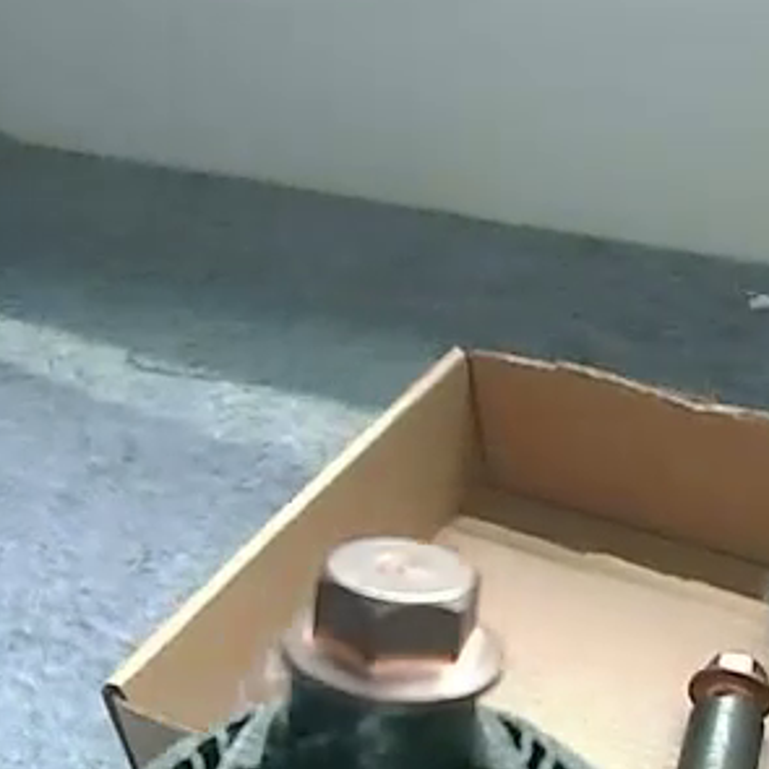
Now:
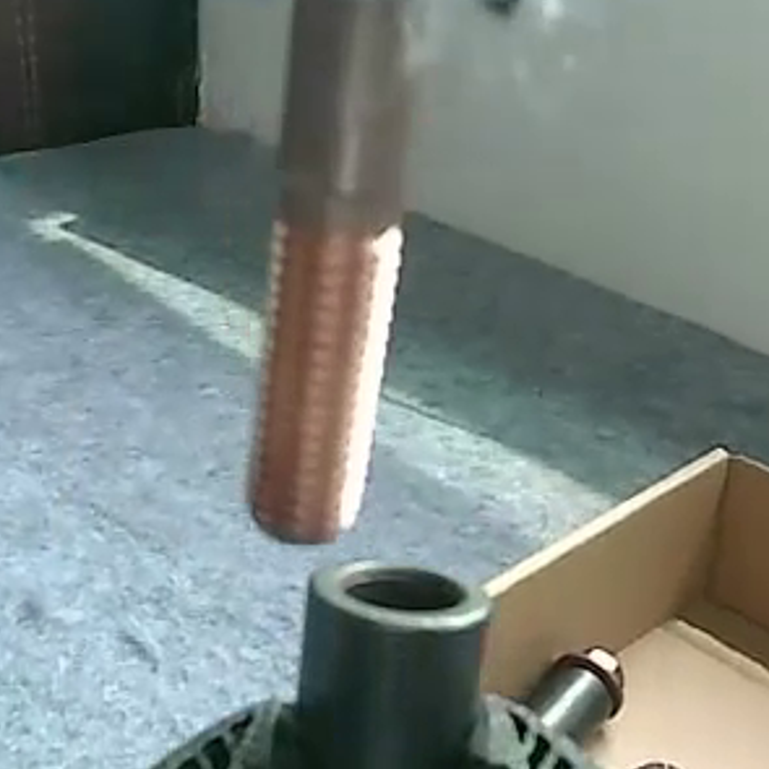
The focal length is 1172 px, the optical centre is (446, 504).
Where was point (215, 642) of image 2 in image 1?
[17, 668]
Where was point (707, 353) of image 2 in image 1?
[460, 238]
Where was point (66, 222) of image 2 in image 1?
out of view
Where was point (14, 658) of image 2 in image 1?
out of view
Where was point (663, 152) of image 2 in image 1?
[364, 48]
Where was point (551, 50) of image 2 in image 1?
out of view
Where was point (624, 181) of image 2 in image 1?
[336, 85]
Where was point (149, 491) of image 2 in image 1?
out of view
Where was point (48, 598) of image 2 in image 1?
out of view
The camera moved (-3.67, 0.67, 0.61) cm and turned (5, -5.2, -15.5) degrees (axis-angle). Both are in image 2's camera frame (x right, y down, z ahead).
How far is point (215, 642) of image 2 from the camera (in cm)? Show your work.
Same point in image 1: (17, 668)
Lens distortion: small
With the camera's turn undone = (17, 668) rotated by (-5, 5.2, 15.5) degrees = (88, 661)
Parallax in x = 88 - 215 = -127 px
Pixels from centre = 88 - 446 = -358 px
Depth = (focal length * move right - pixels from centre * move ahead) / parallax = (1172 * (-3.67) - (-358) * 0.61) / (-127) = (-4301.24 - (-218.38)) / (-127) = -4082.86 / (-127) = 32.1 cm
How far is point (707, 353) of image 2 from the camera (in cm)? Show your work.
Same point in image 1: (460, 238)
Lens distortion: small
With the camera's turn undone = (460, 238) rotated by (-5, 5.2, 15.5) degrees = (621, 368)
Parallax in x = 621 - 707 = -86 px
Pixels from centre = 621 - 446 = 175 px
Depth = (focal length * move right - pixels from centre * move ahead) / parallax = (1172 * (-3.67) - 175 * 0.61) / (-86) = (-4301.24 - 106.75) / (-86) = -4407.99 / (-86) = 51.3 cm
